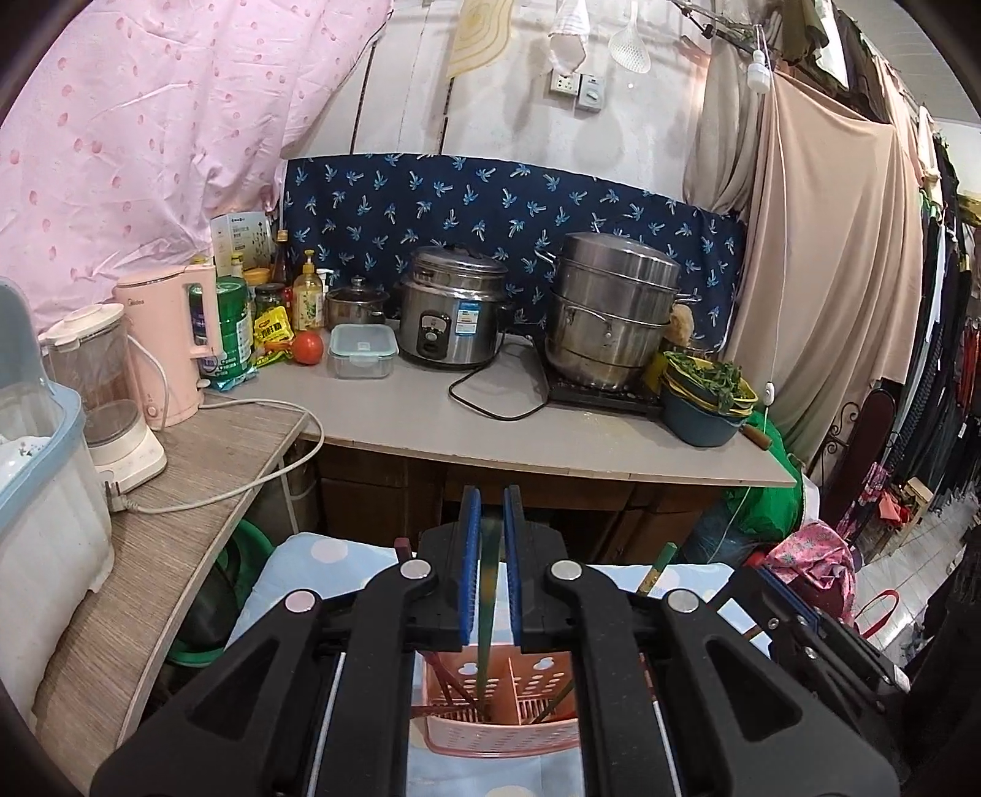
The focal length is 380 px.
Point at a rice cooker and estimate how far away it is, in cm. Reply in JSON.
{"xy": [454, 297], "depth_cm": 79.0}
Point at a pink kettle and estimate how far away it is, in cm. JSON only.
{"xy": [175, 347], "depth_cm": 43.4}
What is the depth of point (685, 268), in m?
1.00
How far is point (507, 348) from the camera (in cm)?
107.6
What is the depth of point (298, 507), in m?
0.71
